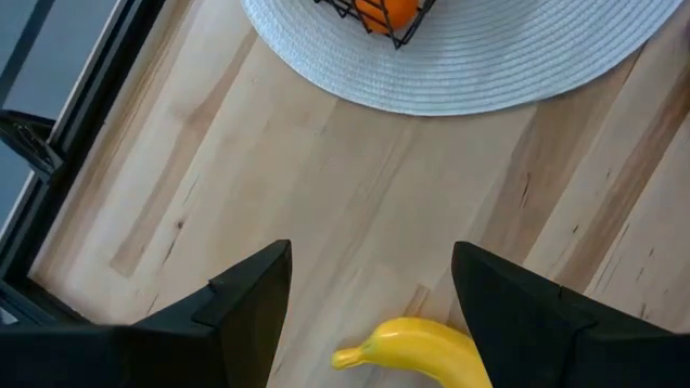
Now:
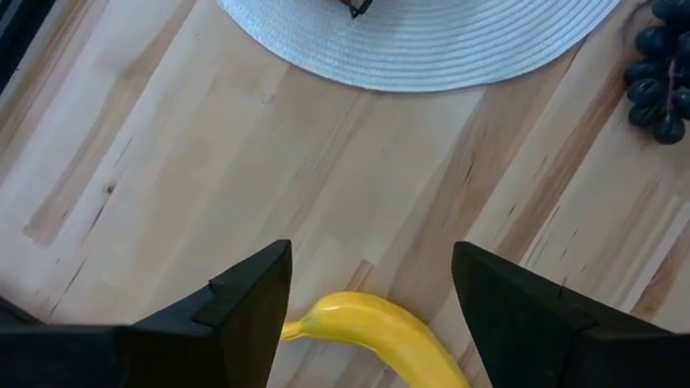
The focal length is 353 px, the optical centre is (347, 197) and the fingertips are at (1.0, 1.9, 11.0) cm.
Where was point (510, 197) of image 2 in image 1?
[572, 216]
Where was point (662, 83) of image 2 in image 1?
out of view
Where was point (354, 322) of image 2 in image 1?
[412, 348]
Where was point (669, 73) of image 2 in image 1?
out of view
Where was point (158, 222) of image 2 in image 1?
[223, 254]
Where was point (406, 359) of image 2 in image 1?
[470, 387]
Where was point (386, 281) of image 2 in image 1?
[444, 306]
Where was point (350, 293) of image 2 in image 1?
[408, 318]
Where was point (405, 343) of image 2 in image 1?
[466, 370]
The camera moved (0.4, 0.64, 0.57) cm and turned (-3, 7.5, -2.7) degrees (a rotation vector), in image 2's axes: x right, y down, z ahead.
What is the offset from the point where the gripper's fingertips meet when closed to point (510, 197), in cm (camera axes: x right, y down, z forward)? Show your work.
In image 1: (572, 216)
Lens distortion: small
Corrected for the turn = (572, 216) rotated by (3, -7.5, 2.7) degrees = (511, 206)
Parallax in y = 206 - 197 = 9 px, too small to triangulate
Depth ≈ 26.2 cm
Right of the camera = (x - centre x) × depth / focal length = (510 - 347) × 26.2 / 353 = 12.1 cm
Down from the camera = (y - centre y) × depth / focal length = (197 - 197) × 26.2 / 353 = 0.0 cm
From the fingertips = (right, down, depth) - fingertips = (12.1, 0.0, 26.2) - (1.0, 1.9, 11.0) = (11.1, -1.9, 15.2) cm
Between the fingers? no
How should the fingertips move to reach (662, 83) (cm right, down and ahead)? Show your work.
In image 1: out of view, so can't triangulate
Depth ≈ 23.6 cm
Right of the camera ≈ 21.4 cm
Down from the camera ≈ -7.7 cm
From the fingertips = (right, down, depth) - fingertips = (21.4, -7.7, 23.6) - (1.0, 1.9, 11.0) = (20.4, -9.6, 12.6) cm
Between the fingers? no
